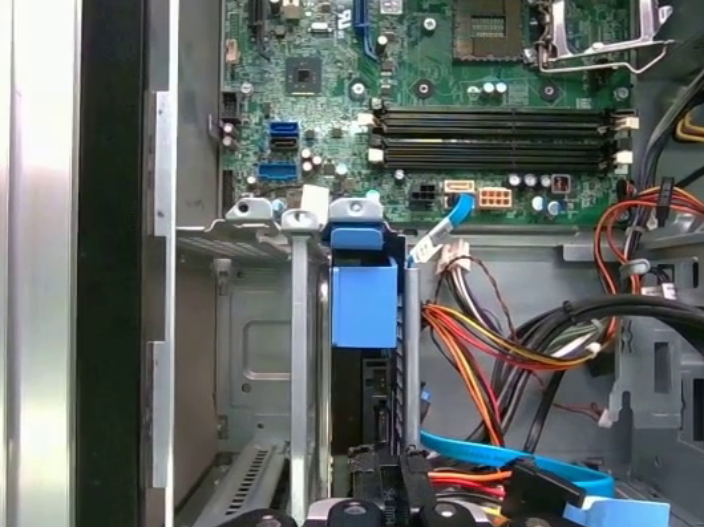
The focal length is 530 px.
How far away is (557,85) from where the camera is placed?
32.1 centimetres

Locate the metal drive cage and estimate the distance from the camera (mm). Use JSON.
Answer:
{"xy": [255, 353], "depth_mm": 324}

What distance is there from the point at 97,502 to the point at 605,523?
139mm

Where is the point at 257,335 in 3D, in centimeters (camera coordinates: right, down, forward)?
(-5.9, 4.5, 32.5)

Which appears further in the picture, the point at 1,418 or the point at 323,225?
the point at 1,418

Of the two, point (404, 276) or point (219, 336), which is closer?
point (404, 276)

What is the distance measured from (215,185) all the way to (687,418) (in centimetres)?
31.5

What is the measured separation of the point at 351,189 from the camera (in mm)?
314

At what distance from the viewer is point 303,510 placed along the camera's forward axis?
17.1cm

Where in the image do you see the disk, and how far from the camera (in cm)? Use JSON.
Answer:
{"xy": [364, 308], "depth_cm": 17.1}

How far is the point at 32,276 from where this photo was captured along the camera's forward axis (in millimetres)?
330

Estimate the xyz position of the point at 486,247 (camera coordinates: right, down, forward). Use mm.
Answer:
(83, -10, 324)

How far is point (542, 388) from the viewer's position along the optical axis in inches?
12.78

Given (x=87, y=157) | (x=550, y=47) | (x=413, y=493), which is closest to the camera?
(x=413, y=493)

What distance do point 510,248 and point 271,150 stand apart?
0.515 feet

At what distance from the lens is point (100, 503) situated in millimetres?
150

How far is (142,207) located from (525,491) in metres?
0.131

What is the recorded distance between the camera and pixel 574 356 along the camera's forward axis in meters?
0.264

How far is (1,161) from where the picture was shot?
0.332m
